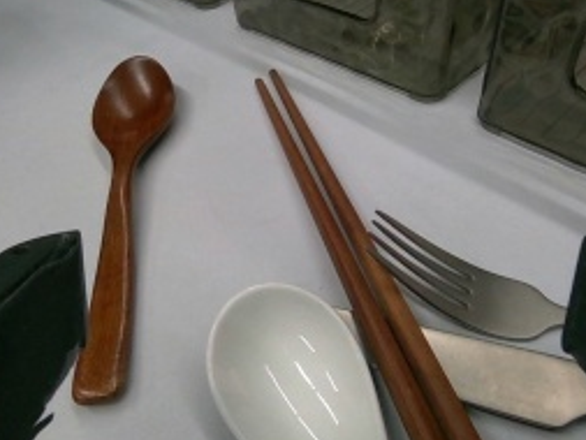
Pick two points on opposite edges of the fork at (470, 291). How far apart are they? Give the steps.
Actual size ≈ 5.8 cm
Edges: (379, 246), (547, 330)
Apparent size = √((547 - 379)² + (330 - 246)²) = 188 px
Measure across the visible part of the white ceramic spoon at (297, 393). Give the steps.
Actual size ≈ 4.1 cm
Edges: (220, 413), (368, 375)
Apparent size = √((368 - 220)² + (413 - 375)²) = 153 px
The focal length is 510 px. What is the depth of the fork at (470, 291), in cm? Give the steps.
Distance = focal length × actual size / apparent size = 510 × 5.8 / 188 = 15.7 cm
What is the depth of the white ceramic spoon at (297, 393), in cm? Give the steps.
Distance = focal length × actual size / apparent size = 510 × 4.1 / 153 = 13.7 cm
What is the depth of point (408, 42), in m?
0.225
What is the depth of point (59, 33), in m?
0.349
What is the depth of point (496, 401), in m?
0.136
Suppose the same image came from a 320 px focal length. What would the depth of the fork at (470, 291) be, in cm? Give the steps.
Distance = focal length × actual size / apparent size = 320 × 5.8 / 188 = 9.9 cm
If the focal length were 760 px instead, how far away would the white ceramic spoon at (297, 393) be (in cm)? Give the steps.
Distance = focal length × actual size / apparent size = 760 × 4.1 / 153 = 20.4 cm
